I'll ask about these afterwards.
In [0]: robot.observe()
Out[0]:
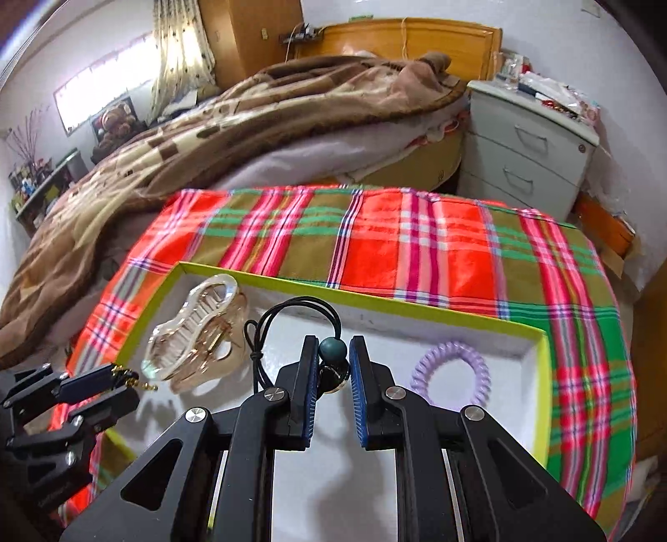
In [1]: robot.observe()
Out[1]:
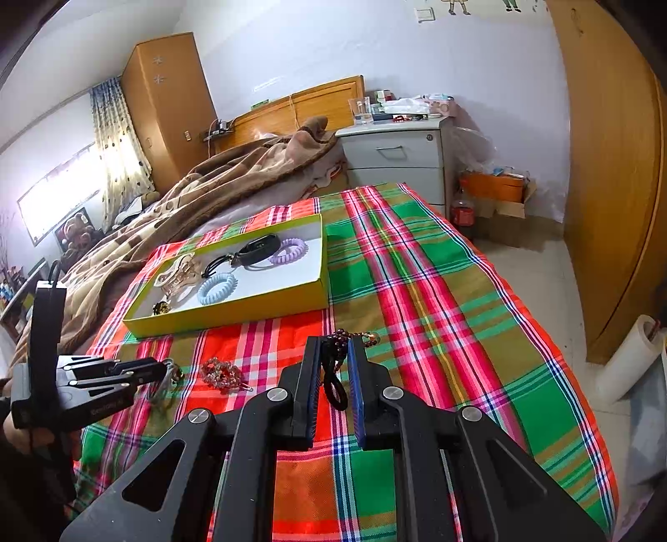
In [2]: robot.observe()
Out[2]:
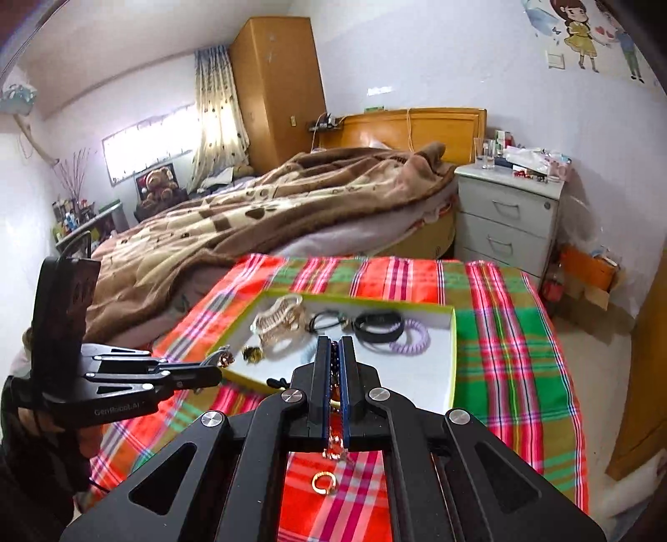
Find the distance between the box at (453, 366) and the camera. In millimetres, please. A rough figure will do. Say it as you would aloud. two hundred twenty-nine millimetres
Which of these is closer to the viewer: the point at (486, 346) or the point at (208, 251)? the point at (486, 346)
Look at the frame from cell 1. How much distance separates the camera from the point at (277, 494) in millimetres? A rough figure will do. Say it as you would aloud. one hundred sixteen millimetres
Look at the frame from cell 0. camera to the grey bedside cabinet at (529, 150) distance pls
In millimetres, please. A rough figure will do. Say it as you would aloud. four hundred seventy-eight millimetres
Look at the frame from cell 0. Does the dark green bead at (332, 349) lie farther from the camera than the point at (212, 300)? nope
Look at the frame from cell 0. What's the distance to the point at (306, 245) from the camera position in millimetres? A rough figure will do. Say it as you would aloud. two hundred nineteen millimetres
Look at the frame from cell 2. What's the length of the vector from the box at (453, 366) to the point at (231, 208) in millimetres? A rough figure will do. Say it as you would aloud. one thousand eighty millimetres
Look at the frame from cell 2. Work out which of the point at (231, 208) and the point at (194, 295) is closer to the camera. the point at (194, 295)
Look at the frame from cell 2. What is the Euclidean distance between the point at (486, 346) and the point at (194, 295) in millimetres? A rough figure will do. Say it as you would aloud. six hundred thirty-one millimetres
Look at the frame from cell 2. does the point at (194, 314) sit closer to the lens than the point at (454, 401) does nope
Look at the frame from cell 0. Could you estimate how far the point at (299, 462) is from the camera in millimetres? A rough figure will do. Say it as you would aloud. one hundred twenty-one millimetres
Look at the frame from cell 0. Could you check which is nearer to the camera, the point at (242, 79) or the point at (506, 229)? the point at (506, 229)
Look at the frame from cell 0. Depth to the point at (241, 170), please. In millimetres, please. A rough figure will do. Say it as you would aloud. four hundred eighteen millimetres
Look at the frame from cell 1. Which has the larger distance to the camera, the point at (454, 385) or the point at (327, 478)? the point at (454, 385)
